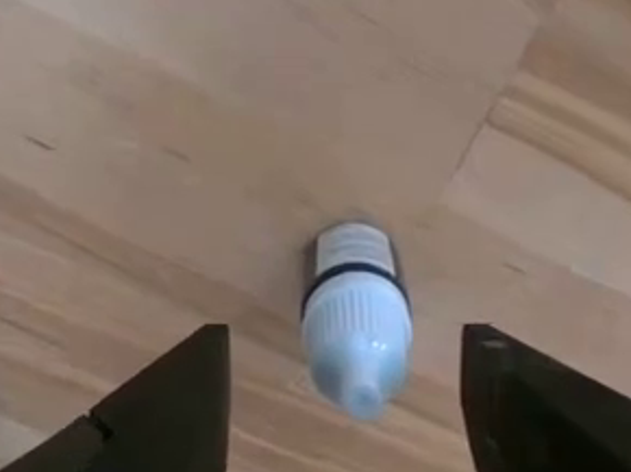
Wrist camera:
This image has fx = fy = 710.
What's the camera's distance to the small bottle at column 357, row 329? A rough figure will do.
0.10 metres

